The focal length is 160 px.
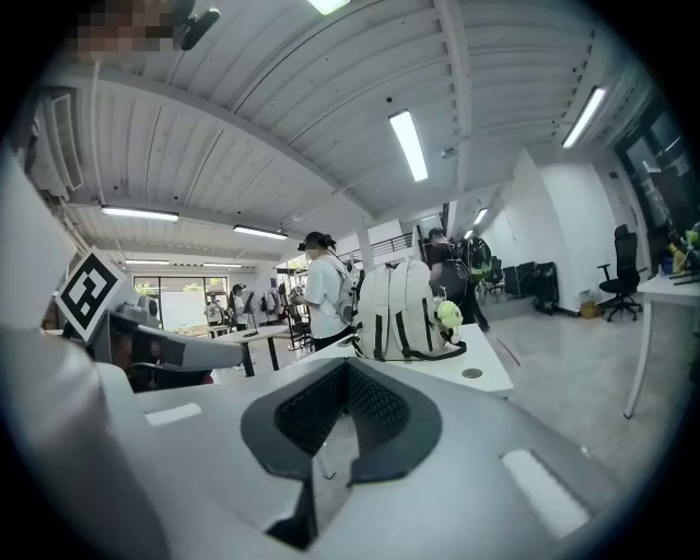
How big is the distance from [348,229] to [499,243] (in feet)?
13.650

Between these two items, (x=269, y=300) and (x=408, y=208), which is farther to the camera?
(x=269, y=300)

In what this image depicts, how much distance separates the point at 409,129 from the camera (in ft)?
4.009

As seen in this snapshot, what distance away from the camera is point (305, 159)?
1.828m

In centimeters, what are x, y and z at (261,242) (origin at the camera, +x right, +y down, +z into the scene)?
(-232.8, -95.8, 412.5)

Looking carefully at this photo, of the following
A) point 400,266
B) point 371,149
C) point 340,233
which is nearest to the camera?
point 400,266

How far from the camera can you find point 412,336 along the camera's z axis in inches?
20.94

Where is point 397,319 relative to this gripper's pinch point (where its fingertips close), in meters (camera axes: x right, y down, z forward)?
(0.184, 0.099, 0.465)

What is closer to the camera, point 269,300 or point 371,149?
point 371,149

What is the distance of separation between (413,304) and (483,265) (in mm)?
1268

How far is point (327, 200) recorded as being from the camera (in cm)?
293.3

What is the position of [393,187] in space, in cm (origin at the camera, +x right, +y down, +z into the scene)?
(85.7, -171.9, 286.8)

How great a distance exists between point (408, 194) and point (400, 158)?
1149 millimetres

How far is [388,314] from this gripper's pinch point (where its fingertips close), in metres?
0.526

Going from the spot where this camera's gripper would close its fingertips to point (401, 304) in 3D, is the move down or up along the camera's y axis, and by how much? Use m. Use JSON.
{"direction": "down", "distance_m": 0.045}

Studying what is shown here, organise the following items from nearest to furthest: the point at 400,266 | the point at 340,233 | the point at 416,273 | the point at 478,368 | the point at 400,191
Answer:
1. the point at 478,368
2. the point at 416,273
3. the point at 400,266
4. the point at 400,191
5. the point at 340,233

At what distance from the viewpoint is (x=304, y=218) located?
3.414 meters

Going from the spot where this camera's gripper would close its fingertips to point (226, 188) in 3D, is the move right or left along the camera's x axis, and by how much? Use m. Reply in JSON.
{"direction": "left", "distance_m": 1.784}

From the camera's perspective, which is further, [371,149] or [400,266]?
[371,149]

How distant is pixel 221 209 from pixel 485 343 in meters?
3.617

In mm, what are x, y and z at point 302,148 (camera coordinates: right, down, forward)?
(-556, -1575, 1670)

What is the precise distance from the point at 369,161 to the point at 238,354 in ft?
8.799

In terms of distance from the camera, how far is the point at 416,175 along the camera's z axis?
6.422 ft

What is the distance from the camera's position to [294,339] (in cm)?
381.8

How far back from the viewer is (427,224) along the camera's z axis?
4803 mm

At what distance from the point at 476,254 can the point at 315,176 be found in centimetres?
213.8

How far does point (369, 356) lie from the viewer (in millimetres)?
626
